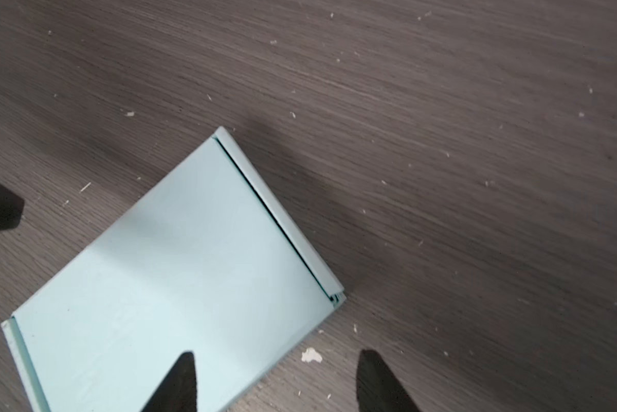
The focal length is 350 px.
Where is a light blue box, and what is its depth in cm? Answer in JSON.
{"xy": [203, 275], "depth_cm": 16.7}
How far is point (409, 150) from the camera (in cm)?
20.0
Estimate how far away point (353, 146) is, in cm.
20.8
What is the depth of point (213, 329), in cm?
16.0
